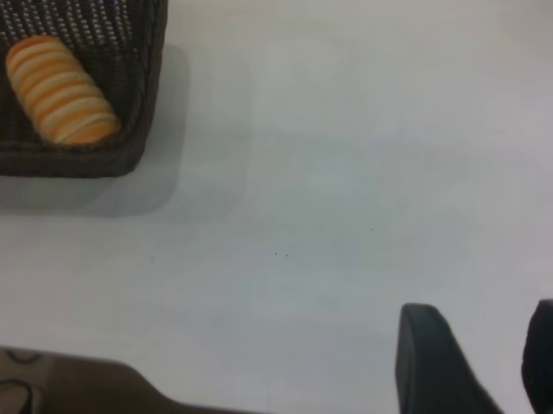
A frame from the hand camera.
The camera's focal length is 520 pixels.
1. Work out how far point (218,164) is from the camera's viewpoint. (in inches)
Maybe 19.2in.
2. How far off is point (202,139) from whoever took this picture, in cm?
Depth: 50.0cm.
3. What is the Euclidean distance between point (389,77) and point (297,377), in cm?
About 30.8cm, straight-line.
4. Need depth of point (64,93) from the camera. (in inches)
The depth is 17.7in.
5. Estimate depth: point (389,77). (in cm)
I'd estimate 53.2cm.
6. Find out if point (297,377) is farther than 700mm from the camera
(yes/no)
no
